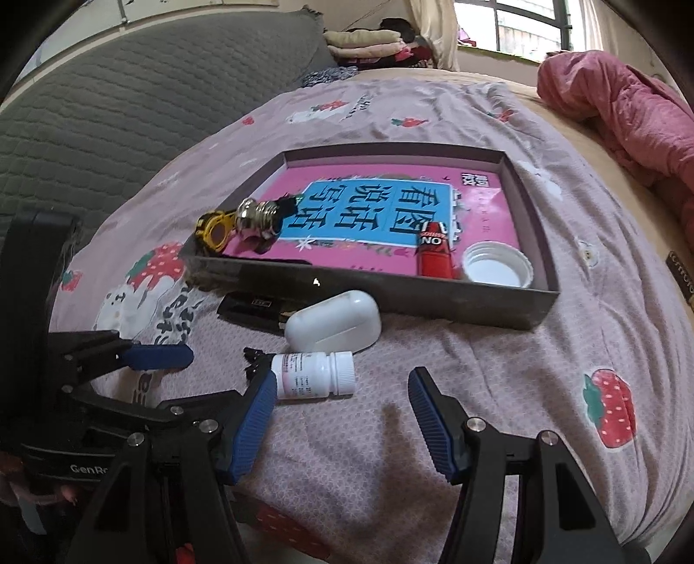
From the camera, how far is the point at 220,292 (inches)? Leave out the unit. 8.6
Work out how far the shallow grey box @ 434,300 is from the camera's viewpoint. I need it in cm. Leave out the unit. 15.2
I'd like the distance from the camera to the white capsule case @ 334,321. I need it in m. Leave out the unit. 0.153
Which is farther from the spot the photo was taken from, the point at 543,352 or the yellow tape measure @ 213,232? yellow tape measure @ 213,232
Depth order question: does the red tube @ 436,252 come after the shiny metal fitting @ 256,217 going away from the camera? No
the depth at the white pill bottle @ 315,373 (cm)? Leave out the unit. 14.1
